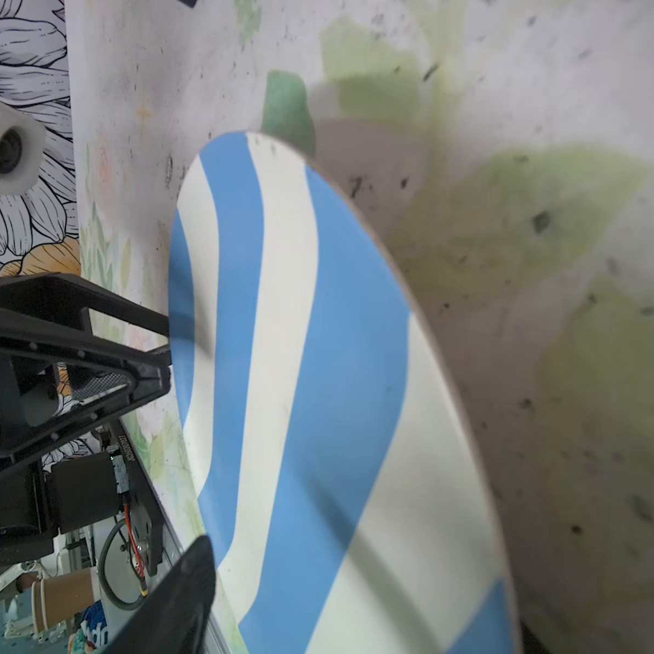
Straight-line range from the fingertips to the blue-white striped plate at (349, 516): 1.1 cm.
